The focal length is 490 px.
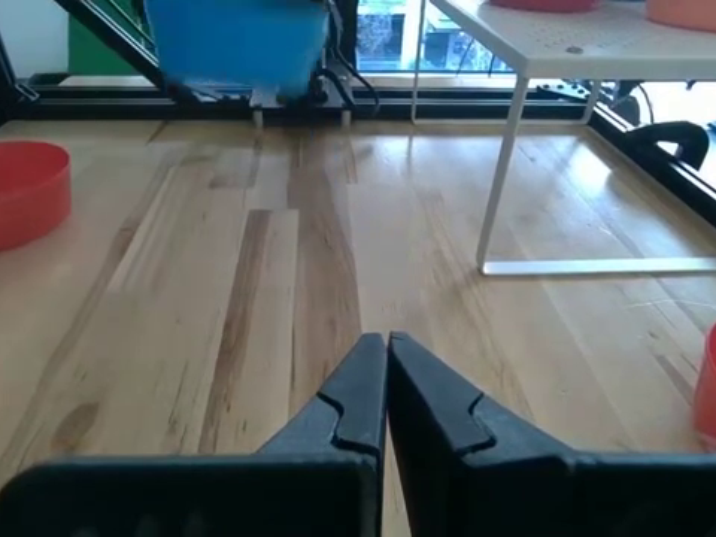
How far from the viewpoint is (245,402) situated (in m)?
0.261

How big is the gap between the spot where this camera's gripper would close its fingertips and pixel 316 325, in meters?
0.205

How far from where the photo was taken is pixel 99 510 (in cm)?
3.5

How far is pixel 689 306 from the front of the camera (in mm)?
340

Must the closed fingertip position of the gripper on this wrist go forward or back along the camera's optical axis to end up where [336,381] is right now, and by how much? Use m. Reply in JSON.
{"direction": "back", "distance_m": 0.030}

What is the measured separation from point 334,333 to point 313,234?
4.55 inches

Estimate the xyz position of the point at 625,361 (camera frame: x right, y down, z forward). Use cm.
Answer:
(16.1, 5.6, 29.6)

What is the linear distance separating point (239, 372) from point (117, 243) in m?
0.175

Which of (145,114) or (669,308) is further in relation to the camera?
(145,114)

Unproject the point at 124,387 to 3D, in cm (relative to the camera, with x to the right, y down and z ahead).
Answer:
(-13.0, 6.6, 26.6)

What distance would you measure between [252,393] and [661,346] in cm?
25.2

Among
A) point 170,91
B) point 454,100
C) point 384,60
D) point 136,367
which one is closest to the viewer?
point 136,367

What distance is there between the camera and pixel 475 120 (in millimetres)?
617

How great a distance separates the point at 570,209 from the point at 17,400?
43.9 centimetres

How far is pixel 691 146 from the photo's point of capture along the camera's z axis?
20.54 inches

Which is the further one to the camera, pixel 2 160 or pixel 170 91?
pixel 170 91

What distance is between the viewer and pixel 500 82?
2.222 ft

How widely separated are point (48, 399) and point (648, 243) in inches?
17.31

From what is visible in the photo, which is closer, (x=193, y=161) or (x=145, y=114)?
(x=193, y=161)

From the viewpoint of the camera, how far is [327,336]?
0.304 metres

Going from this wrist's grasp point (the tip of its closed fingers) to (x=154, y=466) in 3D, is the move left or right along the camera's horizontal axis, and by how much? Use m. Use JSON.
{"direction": "left", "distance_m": 0.022}

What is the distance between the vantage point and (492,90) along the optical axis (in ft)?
2.144

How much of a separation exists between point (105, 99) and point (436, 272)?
48.9 centimetres

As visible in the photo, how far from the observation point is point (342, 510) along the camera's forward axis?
3.5 cm

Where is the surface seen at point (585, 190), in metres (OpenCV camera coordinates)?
(0.220, -0.076, 0.477)

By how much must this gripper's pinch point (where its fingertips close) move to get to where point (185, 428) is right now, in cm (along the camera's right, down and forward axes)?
(-9.6, 6.4, 13.7)

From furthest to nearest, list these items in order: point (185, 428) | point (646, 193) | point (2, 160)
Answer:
point (646, 193) > point (2, 160) > point (185, 428)
